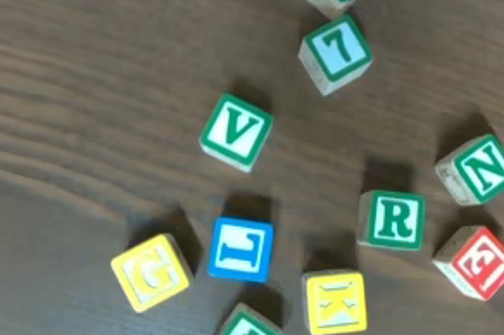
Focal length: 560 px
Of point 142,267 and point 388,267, point 142,267 is higher.
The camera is 12.8 inches above the table.
